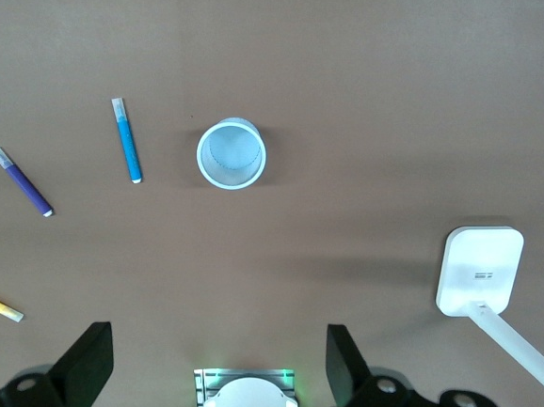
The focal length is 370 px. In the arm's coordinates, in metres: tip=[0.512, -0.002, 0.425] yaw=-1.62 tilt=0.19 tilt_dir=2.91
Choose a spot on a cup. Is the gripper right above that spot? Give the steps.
Cup: at (232, 151)
Where the gripper would land: (247, 158)
Error right in the image ~ -0.024 m
Error up in the image ~ 0.011 m
Image right, in the arm's axes = (cos(yaw), sin(yaw)) = (cos(-1.62), sin(-1.62)) = (-0.049, -0.999)
Image up, in the arm's axes = (-sin(yaw), cos(yaw)) = (0.999, -0.049)
Move = error right * image right + error up * image up = -0.024 * (-0.049, -0.999) + 0.011 * (0.999, -0.049) = (0.012, 0.023) m
Target = tip + move = (0.512, -0.002) + (0.012, 0.023) = (0.524, 0.021) m
Distance to move = sqrt(0.012**2 + 0.023**2) = 0.026 m
Lined up (within 0.02 m)? 0.026 >= 0.02, so no
